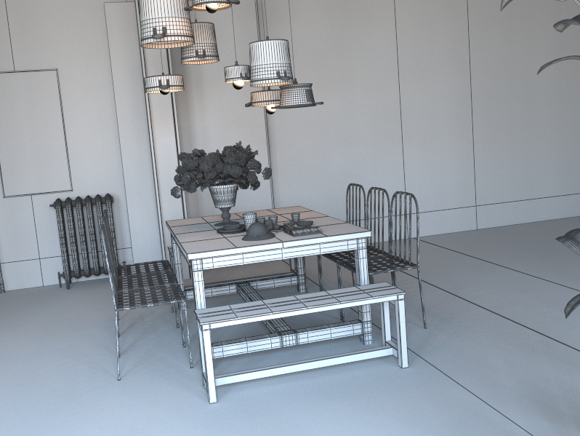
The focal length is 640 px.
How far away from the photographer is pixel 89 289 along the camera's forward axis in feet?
22.4

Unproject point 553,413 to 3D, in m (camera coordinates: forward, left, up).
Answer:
(3.24, -1.32, -0.97)

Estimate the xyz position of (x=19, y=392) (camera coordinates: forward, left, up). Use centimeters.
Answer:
(408, 171, -110)

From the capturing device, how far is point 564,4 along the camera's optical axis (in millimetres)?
8493

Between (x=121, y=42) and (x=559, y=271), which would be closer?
(x=559, y=271)

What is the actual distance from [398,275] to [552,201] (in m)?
3.58

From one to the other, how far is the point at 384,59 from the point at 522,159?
235 centimetres

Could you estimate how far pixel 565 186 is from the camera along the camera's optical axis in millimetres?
8808

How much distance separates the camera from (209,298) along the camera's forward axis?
6063mm

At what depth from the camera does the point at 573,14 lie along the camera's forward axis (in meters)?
8.55

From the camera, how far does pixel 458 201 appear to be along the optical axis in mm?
8409

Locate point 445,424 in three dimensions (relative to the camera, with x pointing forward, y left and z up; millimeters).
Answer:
(3204, -772, -1023)

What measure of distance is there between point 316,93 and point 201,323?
471cm

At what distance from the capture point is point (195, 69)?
7.19 meters

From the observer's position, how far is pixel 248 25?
7.29 m

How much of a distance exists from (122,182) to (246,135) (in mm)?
1501

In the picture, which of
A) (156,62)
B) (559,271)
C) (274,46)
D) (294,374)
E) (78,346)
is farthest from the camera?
(156,62)

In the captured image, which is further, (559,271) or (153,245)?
(153,245)

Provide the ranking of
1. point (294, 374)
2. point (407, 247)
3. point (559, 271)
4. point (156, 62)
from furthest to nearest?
point (407, 247) > point (156, 62) > point (559, 271) > point (294, 374)

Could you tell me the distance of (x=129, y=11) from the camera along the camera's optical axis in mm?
6934

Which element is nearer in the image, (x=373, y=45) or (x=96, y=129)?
(x=96, y=129)

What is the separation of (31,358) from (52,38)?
3.75m

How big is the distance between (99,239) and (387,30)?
13.9 feet
